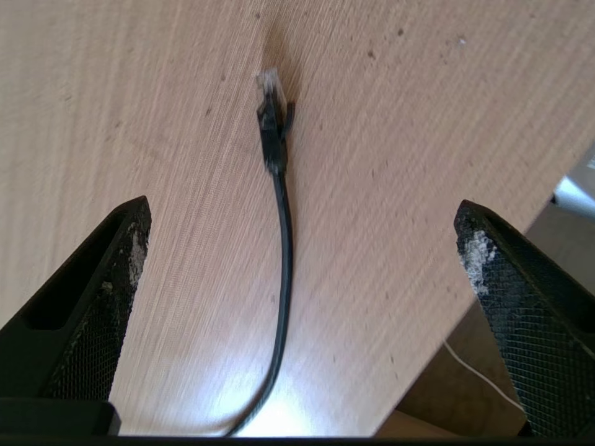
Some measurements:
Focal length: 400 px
Q1. Which one's further back, pixel (300, 26) or pixel (543, 284)?
A1. pixel (300, 26)

Q2. Using depth, how far is pixel (63, 103) from pixel (543, 284)?
A2. 19.1 cm

Q3. Distance of pixel (503, 111) from the lens?
A3. 16.5 cm

